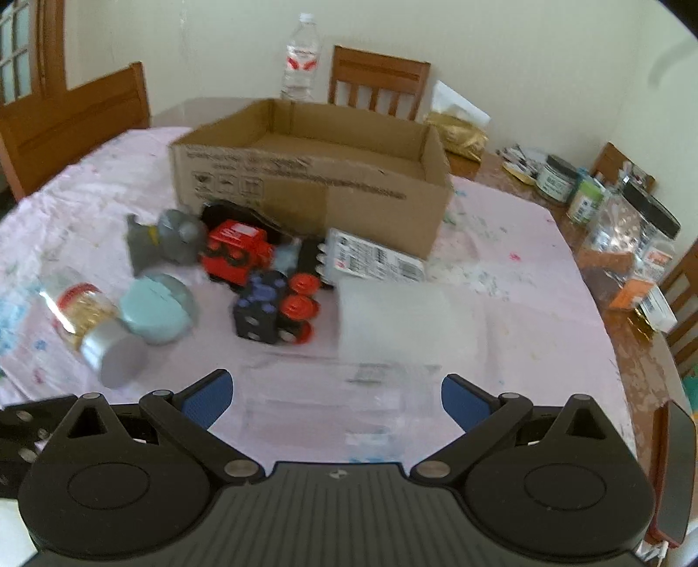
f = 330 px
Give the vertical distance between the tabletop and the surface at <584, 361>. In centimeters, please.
It's 0.0 centimeters up.
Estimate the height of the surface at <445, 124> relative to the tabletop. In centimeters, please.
Its height is 4.8 centimeters.
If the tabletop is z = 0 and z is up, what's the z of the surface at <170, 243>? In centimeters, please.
Its height is 2.3 centimeters.
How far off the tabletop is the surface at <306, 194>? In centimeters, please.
It's 4.5 centimeters up.
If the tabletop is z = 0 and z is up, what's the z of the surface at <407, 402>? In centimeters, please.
Its height is 0.0 centimeters.
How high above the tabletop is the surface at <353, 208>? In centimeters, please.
Its height is 4.0 centimeters.
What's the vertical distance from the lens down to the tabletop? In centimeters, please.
It's 17.5 centimeters up.
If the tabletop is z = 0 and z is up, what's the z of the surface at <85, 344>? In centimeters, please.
Its height is 3.6 centimeters.
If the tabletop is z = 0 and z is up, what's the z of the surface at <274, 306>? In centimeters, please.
Its height is 2.6 centimeters.
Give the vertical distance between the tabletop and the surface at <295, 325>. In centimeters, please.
It's 1.9 centimeters up.
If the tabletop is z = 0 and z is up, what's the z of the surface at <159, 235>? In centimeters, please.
Its height is 2.8 centimeters.
